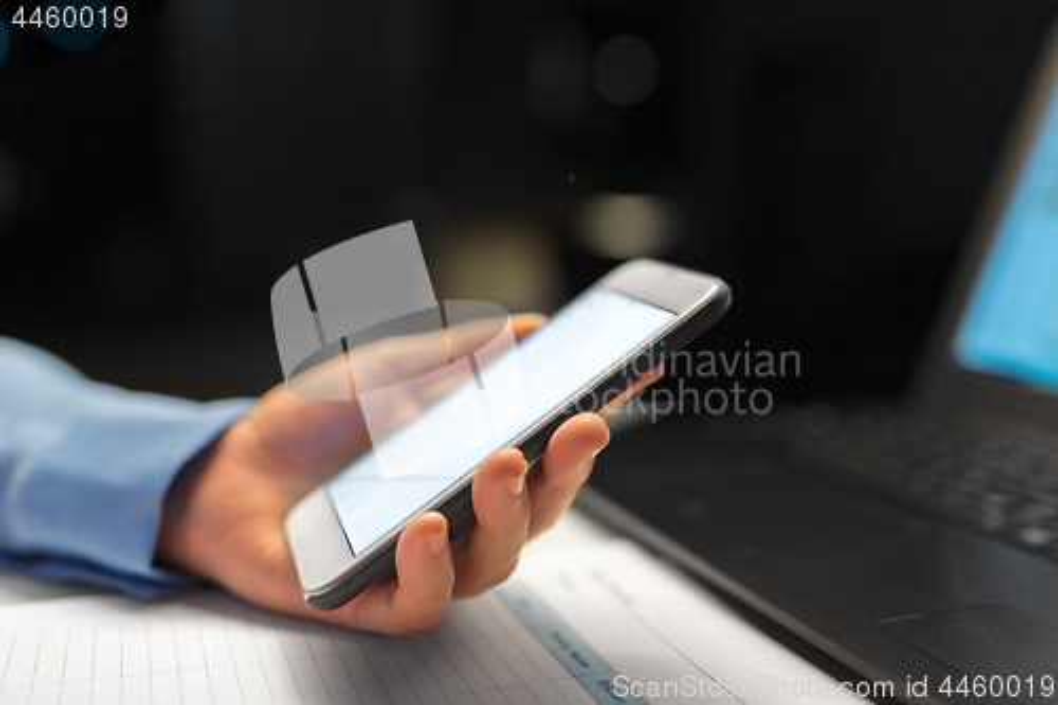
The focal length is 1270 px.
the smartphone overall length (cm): 12.9
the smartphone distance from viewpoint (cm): 31.9
